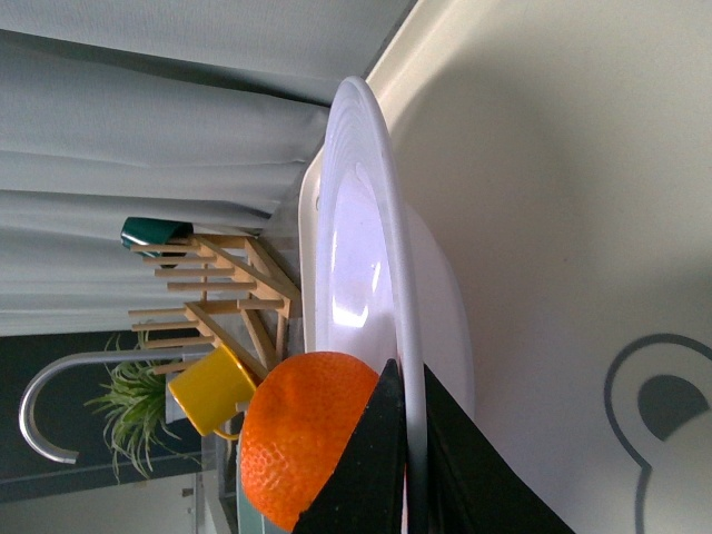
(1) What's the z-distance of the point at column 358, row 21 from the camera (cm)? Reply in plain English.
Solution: The point at column 358, row 21 has a depth from the camera of 23.3 cm.
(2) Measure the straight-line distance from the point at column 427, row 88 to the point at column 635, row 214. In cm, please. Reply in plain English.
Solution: The estimated distance from the point at column 635, row 214 to the point at column 427, row 88 is 11.5 cm.
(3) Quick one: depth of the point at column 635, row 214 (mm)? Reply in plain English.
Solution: The point at column 635, row 214 lies at roughly 105 mm from the camera.
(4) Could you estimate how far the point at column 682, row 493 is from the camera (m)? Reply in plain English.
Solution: The point at column 682, row 493 sits 0.096 m from the camera.
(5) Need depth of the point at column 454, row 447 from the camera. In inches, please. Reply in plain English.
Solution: The distance between the lens and the point at column 454, row 447 is 2.8 in.
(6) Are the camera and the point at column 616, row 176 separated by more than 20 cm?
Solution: No.
